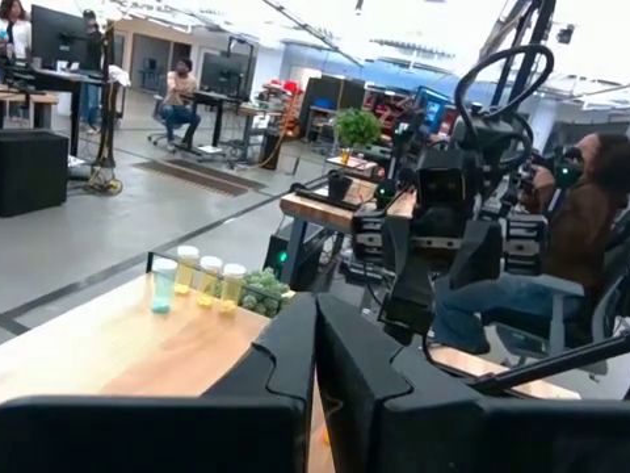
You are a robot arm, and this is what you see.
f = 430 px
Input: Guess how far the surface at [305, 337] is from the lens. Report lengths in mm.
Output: about 78 mm
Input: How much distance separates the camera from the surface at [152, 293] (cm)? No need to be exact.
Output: about 54 cm
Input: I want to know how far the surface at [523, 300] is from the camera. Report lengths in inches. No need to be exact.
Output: about 73 in
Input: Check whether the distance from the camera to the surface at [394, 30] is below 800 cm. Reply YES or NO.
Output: YES
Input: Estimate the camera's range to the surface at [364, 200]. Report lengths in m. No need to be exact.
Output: about 2.01 m
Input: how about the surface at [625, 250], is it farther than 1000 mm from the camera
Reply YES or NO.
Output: YES
